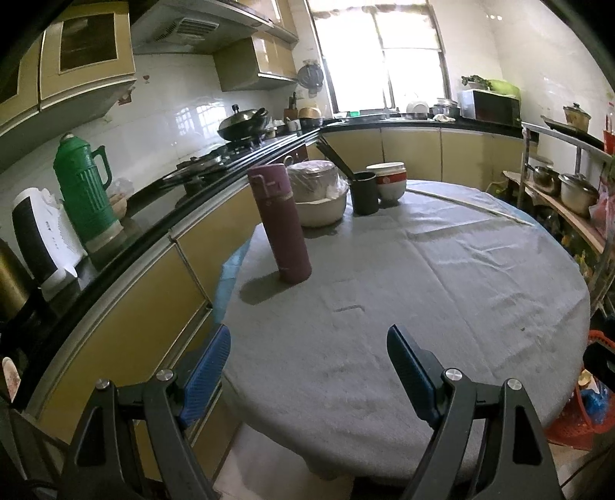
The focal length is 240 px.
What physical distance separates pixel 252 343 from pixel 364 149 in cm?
148.8

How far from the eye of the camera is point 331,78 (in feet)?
5.131

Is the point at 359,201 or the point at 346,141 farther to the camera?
the point at 346,141

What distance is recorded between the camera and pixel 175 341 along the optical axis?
1.536 ft

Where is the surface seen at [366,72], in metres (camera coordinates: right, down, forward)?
(0.509, -1.592, 1.455)

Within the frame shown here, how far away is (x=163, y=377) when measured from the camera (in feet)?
0.229

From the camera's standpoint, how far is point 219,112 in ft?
3.998

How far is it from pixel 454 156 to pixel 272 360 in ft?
5.300

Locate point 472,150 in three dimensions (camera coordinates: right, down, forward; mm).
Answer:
(1100, -743, 1145)

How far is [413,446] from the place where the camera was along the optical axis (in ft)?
0.563

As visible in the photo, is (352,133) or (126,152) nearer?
(126,152)

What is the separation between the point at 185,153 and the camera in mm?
1061

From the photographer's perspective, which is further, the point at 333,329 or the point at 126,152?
the point at 126,152

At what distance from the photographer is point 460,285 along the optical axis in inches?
13.19

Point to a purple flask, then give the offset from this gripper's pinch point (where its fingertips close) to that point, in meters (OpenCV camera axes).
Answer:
[281,227], offset (-0.040, -0.091, 0.242)

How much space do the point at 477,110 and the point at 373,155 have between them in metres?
0.911

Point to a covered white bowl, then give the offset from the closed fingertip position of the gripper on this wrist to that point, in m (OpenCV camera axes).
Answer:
[321, 196], offset (0.036, -0.187, 0.399)

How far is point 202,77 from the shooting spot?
3.286ft

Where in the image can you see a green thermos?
(87,192)

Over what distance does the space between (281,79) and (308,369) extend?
1.850 m
